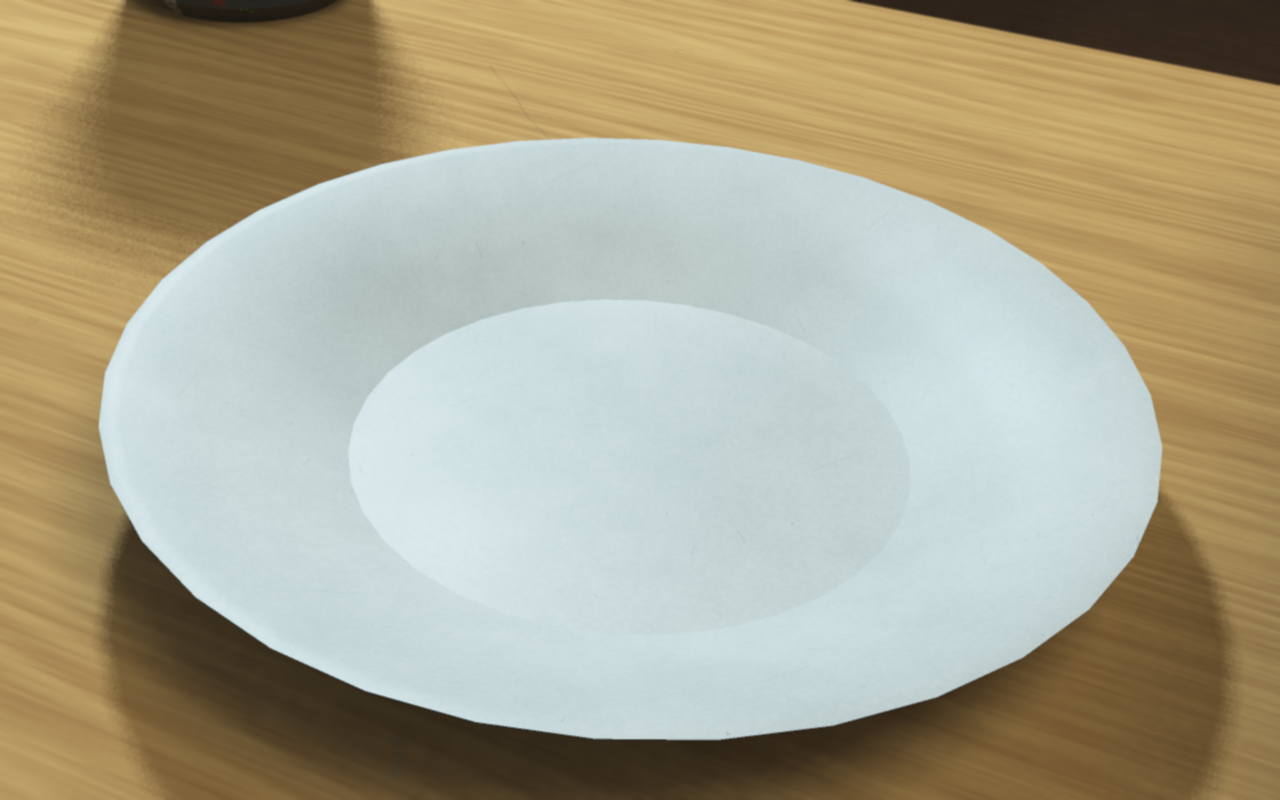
How far are the surface at (852, 161) and the plate at (630, 439) from each other (centimetres)? Round it. Format: JSON
=> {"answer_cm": 13}
what depth is the plate at (630, 439) at
Measure in centimetres. Round it. Format: JSON
=> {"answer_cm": 26}
Give me the depth of the surface at (356, 385). Measure in centimetres. Round it. Format: JSON
=> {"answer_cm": 27}
Am I right that the surface at (153, 583) is closer to the camera than the surface at (919, 322), or not? Format: JSON
=> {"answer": true}
Quick one: depth of the surface at (746, 515) (centimetres)? Round it. Format: JSON
=> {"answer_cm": 25}
How far away does the surface at (852, 161) sit from the point where this was shot (centimetres)? Round it. Format: JSON
=> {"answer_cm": 37}
Report the depth value at the surface at (307, 376). Measure in centimetres. Round it. Format: JSON
=> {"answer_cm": 27}
Depth of the surface at (1030, 485) from the viewer (centimetres)? Round it. Format: JSON
=> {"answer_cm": 24}
